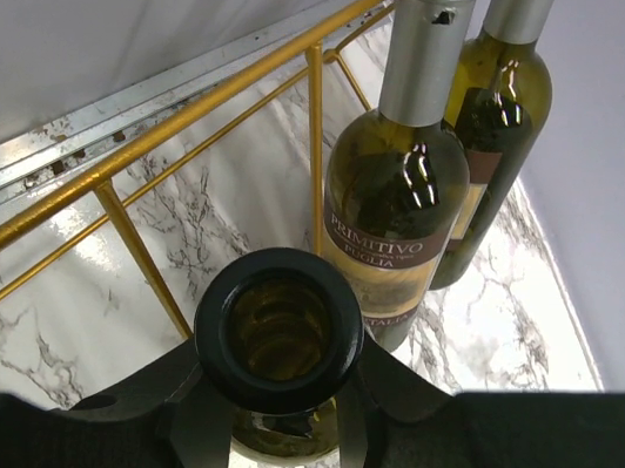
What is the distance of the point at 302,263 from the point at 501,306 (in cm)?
46.7

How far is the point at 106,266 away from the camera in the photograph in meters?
0.310

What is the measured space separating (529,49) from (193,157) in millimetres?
228

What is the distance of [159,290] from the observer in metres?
0.162

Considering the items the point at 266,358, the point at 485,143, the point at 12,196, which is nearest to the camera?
the point at 266,358

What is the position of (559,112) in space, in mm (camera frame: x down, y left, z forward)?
(-124, -252, 475)

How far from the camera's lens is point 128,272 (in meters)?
0.317

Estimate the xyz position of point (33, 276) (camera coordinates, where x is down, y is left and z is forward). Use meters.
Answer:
(0.027, 0.178, 0.288)

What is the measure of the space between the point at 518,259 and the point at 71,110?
47.0 centimetres

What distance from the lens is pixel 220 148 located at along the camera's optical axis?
355 mm

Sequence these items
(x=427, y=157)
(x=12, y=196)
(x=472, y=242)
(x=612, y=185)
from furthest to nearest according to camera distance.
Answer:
(x=612, y=185), (x=472, y=242), (x=12, y=196), (x=427, y=157)

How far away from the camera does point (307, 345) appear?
0.106m

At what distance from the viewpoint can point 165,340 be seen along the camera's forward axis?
1.072ft

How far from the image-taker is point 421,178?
215mm

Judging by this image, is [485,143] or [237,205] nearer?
[485,143]

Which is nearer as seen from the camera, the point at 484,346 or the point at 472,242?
the point at 472,242

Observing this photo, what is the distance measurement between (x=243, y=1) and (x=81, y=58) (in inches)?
4.54

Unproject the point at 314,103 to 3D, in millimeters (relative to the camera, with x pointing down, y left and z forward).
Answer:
(-49, -1, 177)

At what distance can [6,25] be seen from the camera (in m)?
0.171

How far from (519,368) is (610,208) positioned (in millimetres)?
201

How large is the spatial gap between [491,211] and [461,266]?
69mm

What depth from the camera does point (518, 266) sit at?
528 mm
